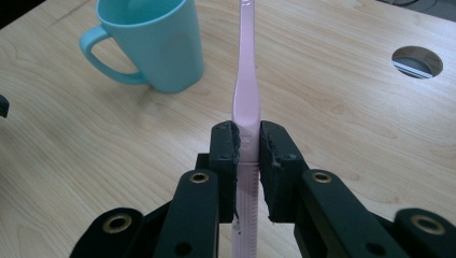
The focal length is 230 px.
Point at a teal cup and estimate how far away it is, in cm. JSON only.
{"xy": [153, 27], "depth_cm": 19.1}
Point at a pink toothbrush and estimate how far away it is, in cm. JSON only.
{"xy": [245, 99], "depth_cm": 9.0}
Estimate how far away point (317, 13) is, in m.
0.317
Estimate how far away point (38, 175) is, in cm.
24.6
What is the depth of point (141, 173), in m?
0.233
